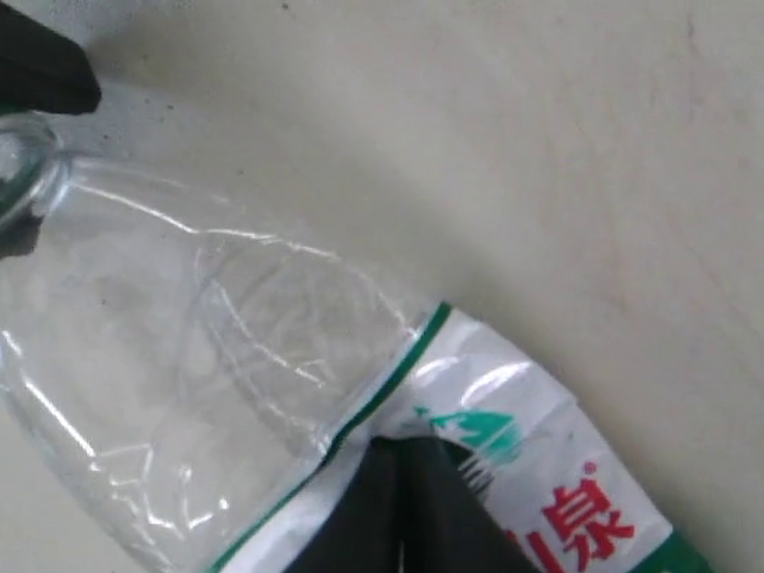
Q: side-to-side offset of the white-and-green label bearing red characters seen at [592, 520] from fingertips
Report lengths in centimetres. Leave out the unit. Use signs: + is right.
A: 2.7
